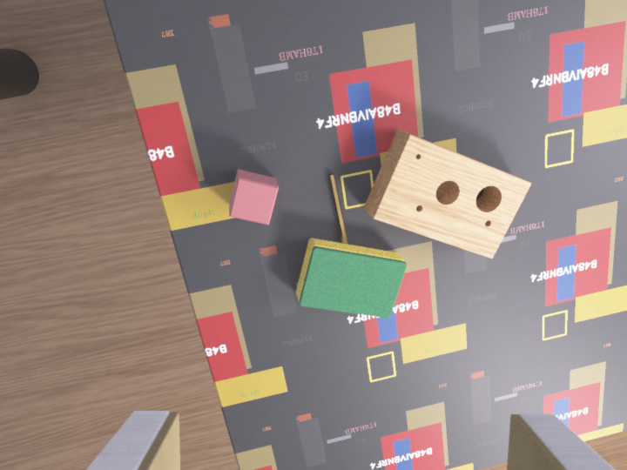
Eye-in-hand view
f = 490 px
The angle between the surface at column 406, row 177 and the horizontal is 0°.
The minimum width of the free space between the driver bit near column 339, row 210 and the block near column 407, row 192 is 2.2 centimeters.
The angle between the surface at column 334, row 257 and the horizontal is 0°.
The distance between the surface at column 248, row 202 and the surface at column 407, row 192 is 14.5 centimeters.
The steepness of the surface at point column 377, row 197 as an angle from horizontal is 89°.
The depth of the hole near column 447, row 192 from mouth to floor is 2.4 centimeters.
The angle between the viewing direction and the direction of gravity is 22°.
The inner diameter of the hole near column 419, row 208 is 0.6 centimeters.
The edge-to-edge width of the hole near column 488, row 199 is 2.6 centimeters.
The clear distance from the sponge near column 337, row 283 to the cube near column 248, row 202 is 5.1 centimeters.
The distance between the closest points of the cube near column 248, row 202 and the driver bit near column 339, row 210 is 5.0 centimeters.
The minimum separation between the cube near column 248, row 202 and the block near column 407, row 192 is 9.3 centimeters.
